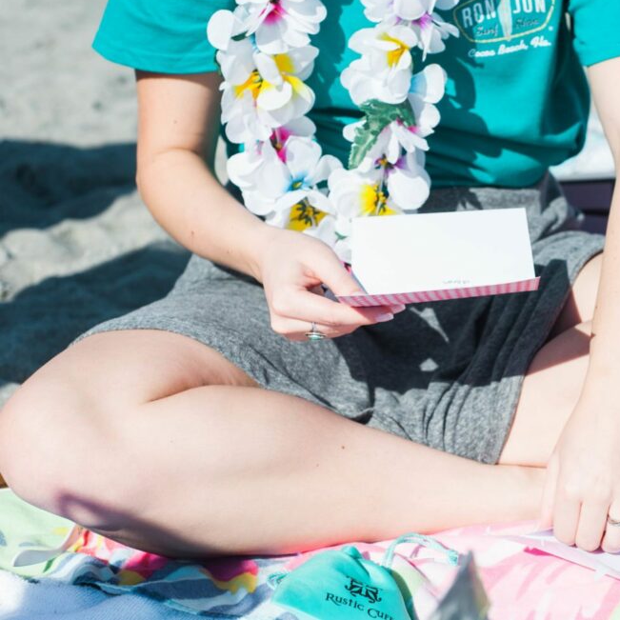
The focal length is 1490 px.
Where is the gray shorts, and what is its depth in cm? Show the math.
Pixel: (405, 352)
Endpoints: (81, 337), (553, 322)
Apparent size = √((553 - 81)² + (337 - 322)²) = 472 px
Real size ≈ 37.3 cm
Depth = focal length · real size / apparent size = 1490 · 37.3 / 472 = 117.7 cm
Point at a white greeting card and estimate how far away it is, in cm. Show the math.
Pixel: (442, 255)
Endpoints: (352, 263), (530, 250)
Apparent size = √((530 - 352)² + (263 - 250)²) = 178 px
Real size ≈ 12.2 cm
Depth = focal length · real size / apparent size = 1490 · 12.2 / 178 = 102.1 cm
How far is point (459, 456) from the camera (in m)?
1.141
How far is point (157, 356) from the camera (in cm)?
106.8
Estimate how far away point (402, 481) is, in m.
1.106
